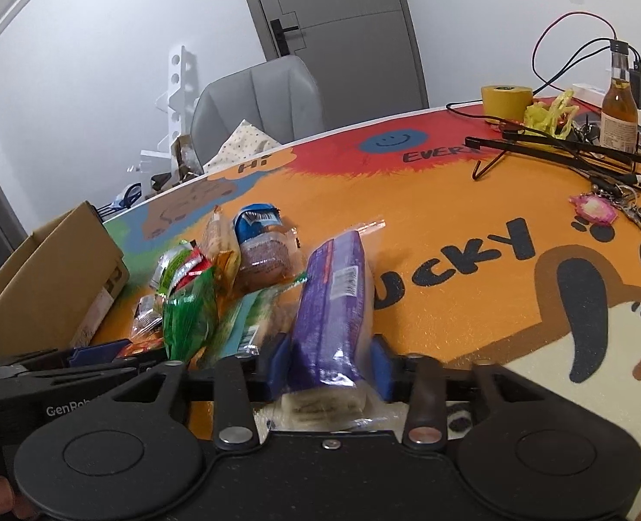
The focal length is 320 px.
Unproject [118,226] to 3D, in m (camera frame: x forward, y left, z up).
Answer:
(0.499, 0.364, 0.061)

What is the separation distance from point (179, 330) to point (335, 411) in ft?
0.278

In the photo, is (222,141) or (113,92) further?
(113,92)

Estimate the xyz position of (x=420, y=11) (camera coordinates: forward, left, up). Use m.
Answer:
(1.298, -0.527, 1.353)

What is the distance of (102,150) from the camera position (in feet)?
5.856

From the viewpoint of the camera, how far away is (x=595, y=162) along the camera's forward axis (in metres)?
0.245

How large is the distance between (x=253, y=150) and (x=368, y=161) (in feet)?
2.393

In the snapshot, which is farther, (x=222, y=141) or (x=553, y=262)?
(x=222, y=141)

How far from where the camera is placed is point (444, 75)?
1396mm

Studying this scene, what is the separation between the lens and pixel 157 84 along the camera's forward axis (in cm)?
159.8

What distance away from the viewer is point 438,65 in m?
1.413

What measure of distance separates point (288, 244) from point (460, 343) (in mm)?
143

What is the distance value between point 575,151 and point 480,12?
100.6cm

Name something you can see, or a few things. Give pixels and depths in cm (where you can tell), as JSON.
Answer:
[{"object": "bottle", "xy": [620, 108]}, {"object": "long purple packet", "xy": [334, 299], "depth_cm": 14.7}, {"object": "pink charm", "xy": [594, 208], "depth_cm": 19.7}]

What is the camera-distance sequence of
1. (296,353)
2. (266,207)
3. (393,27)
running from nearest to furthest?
(296,353) → (266,207) → (393,27)

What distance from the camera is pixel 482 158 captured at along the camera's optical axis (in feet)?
1.033

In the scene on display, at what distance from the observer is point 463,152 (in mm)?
337

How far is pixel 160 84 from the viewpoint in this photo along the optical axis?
1602 mm
